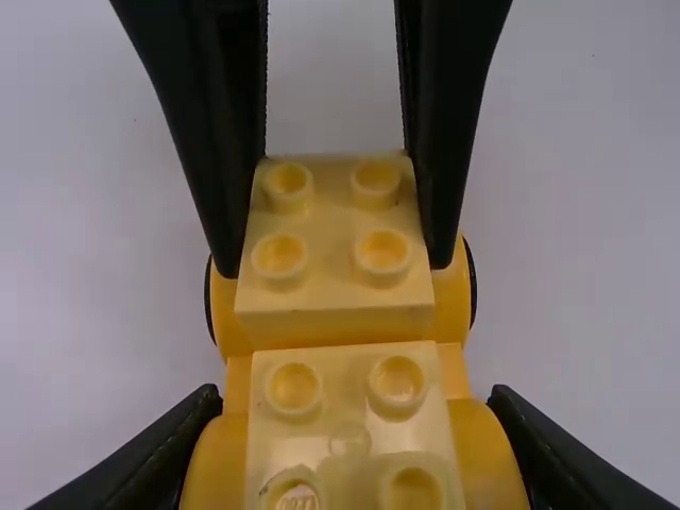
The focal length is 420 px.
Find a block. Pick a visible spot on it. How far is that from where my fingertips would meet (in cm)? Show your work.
Where the fingertips would meet: at (351, 409), depth ≈ 9.5 cm
Block: at (351, 425), depth ≈ 6.7 cm
Forward = object depth − fingertip depth = 6.7 − 9.5 = -2.8 cm
Right of the fingertips ≈ 0.0 cm
Down from the fingertips ≈ -0.7 cm
Total distance = √(forward² + right² + down²) = √((-2.8)² + 0.0² + (-0.7)²) = 2.9 cm
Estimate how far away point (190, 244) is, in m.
0.130
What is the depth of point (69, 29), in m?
0.195
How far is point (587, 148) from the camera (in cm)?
15.1
